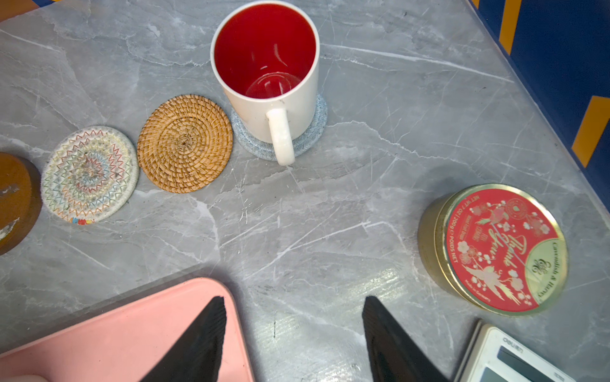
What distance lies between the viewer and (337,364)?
0.20 meters

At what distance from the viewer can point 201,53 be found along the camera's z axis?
269mm

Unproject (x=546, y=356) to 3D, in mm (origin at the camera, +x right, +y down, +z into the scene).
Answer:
(221, 142, 190)

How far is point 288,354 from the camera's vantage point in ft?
0.65

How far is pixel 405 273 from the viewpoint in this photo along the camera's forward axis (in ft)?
0.69

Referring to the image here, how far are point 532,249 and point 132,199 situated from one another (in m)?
0.38

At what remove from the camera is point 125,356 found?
200 mm

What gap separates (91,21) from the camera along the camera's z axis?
0.29 m

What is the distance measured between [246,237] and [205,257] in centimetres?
4.5

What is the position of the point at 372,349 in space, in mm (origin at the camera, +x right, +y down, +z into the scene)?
(30, 61, 85)

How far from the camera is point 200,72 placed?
0.26 metres

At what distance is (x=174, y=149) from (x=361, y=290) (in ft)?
0.79

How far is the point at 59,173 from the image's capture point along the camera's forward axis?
0.775ft

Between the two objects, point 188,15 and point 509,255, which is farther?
point 188,15

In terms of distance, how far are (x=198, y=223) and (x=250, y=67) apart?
15.8 cm

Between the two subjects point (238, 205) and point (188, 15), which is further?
point (188, 15)

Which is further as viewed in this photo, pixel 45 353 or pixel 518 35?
pixel 518 35

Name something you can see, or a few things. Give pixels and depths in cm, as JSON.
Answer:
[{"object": "red-topped tin", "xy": [495, 247], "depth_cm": 17.4}, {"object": "red-lined cup", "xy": [267, 75], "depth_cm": 22.9}]
